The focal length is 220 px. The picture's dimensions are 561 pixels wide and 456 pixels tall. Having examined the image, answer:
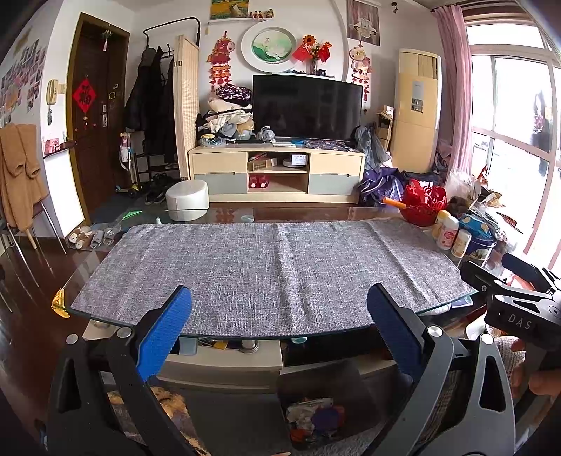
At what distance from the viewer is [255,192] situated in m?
1.792

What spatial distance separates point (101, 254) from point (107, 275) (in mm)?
132

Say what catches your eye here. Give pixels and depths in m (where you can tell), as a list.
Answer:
- dark bin [321, 403]: 0.444 m
- glass table [452, 309]

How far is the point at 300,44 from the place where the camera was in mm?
1581

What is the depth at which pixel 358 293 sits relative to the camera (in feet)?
1.375

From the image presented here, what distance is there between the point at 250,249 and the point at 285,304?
0.659 ft

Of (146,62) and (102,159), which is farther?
(102,159)

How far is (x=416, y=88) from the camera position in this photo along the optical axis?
1.450 m

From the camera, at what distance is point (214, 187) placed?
1.727 metres

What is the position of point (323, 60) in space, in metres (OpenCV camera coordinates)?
(0.407, -1.581, 1.593)

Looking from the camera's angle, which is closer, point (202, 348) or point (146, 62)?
point (202, 348)

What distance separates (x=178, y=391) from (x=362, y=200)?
1852 mm

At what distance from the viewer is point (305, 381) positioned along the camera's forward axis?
0.392 meters

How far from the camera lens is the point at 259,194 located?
1797 millimetres

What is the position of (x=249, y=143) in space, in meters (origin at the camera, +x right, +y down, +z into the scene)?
(-0.275, -0.724, 1.789)

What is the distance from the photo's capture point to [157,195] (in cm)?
181.3

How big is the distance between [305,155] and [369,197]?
0.652 meters

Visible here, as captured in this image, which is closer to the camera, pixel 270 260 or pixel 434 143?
pixel 270 260
